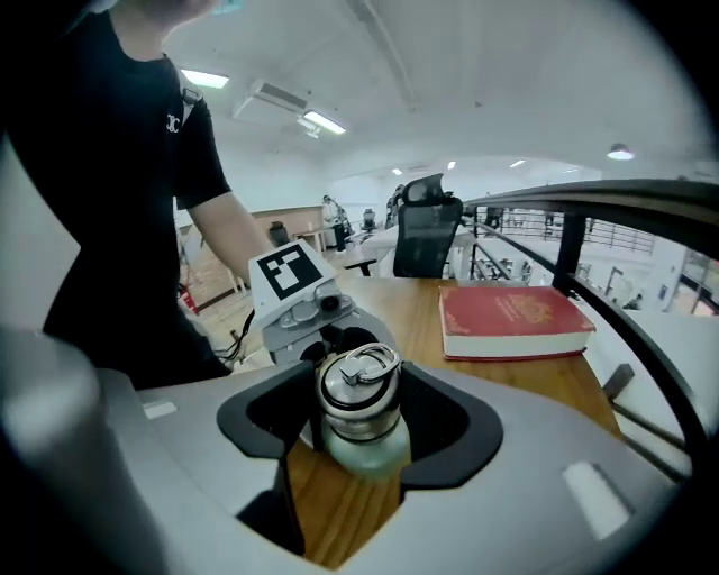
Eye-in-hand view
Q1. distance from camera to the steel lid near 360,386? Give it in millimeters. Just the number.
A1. 79

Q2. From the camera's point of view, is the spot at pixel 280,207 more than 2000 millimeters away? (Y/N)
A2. Y

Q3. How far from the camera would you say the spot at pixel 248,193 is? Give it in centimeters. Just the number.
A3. 284.8

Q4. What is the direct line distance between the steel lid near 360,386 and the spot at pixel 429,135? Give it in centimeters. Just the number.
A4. 467.7

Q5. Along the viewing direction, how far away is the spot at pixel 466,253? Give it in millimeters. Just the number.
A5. 1091

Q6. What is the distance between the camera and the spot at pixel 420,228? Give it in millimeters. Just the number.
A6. 969

